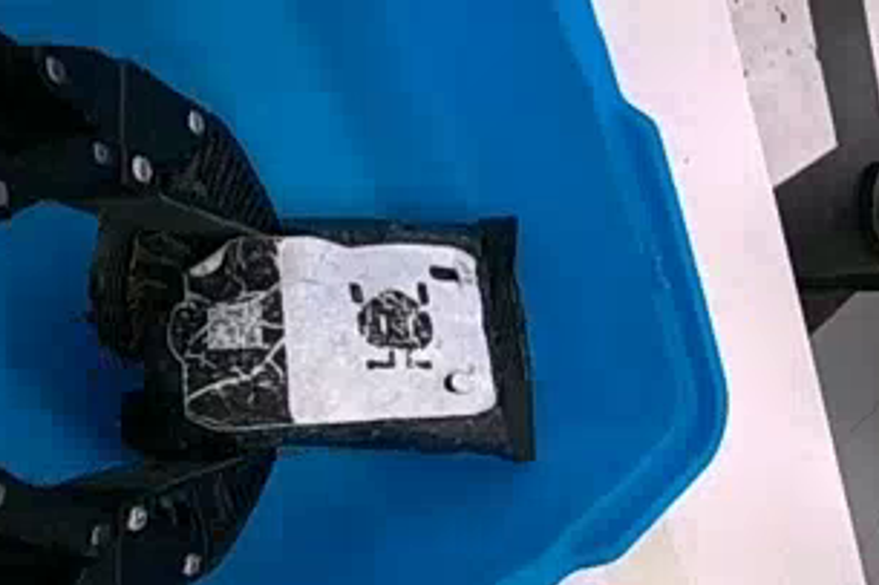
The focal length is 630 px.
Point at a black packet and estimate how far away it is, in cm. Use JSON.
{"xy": [332, 338], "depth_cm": 17.7}
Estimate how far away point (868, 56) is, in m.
1.95
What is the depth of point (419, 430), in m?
0.19
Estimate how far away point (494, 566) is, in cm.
18.9
